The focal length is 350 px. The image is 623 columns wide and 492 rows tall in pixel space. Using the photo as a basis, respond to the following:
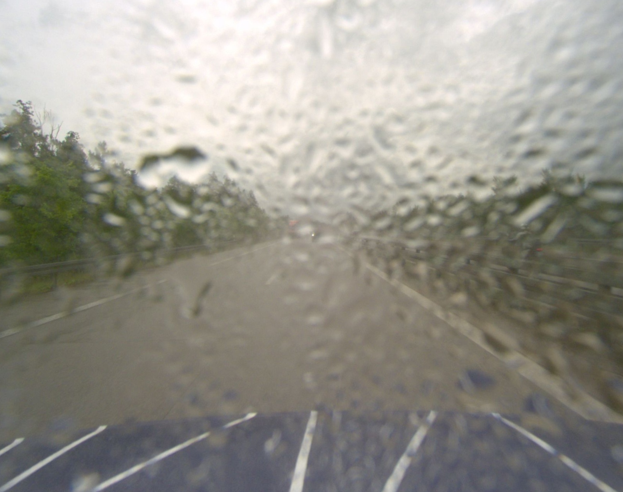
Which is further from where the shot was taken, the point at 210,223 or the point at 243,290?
the point at 210,223

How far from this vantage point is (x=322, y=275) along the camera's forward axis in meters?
12.5

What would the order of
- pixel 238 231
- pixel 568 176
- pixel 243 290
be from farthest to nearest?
pixel 238 231
pixel 568 176
pixel 243 290

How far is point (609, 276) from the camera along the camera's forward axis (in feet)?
28.9

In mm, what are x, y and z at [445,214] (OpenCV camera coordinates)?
(19326, -4607, 50586)

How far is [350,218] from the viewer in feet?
12.7

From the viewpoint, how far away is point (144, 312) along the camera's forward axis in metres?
7.63

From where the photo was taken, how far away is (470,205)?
42181 millimetres

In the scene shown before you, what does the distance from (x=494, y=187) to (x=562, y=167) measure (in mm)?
8702

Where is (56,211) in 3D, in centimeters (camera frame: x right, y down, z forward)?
(-1141, -157, 1588)

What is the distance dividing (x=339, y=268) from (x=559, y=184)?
2256 cm

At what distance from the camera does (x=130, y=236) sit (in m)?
21.6

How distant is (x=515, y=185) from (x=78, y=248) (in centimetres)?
3628

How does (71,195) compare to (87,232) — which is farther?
(87,232)

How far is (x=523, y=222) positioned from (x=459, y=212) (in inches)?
575

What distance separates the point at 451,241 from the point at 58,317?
3873cm

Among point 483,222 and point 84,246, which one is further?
point 483,222

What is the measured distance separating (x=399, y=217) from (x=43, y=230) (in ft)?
222

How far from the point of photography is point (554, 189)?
28138mm

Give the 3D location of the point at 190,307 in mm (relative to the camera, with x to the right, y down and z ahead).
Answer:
(-2725, 1356, 8013)

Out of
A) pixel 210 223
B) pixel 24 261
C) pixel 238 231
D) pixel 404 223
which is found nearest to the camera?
pixel 24 261

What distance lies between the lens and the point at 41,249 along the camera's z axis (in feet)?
45.1

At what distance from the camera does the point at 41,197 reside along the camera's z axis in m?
14.8
